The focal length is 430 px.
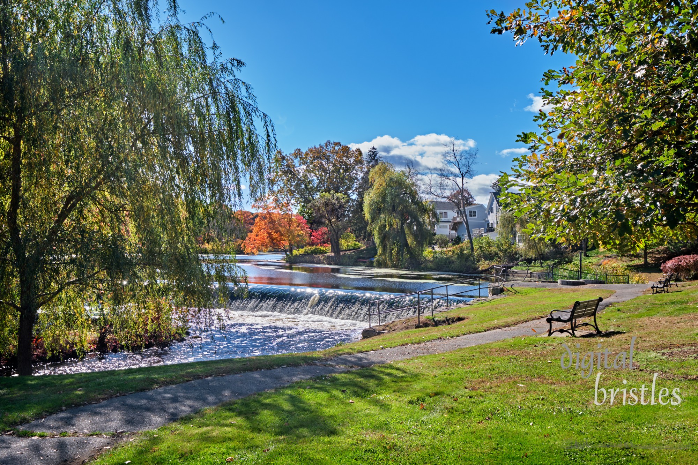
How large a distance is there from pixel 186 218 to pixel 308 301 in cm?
1494

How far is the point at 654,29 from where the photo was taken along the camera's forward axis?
6.13 metres

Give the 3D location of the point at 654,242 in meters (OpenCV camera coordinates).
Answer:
(5.87, 0.19, 8.33)

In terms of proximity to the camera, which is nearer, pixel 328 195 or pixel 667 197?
pixel 667 197

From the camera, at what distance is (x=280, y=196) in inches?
2167

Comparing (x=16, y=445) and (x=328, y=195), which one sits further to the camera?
(x=328, y=195)

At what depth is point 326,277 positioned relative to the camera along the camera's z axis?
37062mm

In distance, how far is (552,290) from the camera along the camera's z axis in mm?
22000

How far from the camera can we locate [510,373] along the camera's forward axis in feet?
24.8

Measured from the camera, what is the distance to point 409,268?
134 feet

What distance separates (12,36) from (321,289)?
19.2 metres

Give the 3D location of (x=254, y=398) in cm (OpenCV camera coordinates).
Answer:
(-151, 264, 688)

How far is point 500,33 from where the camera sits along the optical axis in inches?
308

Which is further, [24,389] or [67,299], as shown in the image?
[67,299]

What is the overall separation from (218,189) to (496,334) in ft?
28.0

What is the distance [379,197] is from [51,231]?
3485 cm

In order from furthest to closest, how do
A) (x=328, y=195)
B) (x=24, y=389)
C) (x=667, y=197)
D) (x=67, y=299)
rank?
(x=328, y=195)
(x=67, y=299)
(x=24, y=389)
(x=667, y=197)

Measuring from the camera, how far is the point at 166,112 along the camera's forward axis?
895 centimetres

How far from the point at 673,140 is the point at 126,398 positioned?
9.05 m

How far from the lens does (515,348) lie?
9.73 m

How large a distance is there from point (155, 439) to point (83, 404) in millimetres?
2314

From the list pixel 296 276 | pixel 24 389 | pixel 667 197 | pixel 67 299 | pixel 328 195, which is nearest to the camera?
pixel 667 197

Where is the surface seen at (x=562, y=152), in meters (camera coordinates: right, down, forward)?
(3.34, -1.25, 6.77)
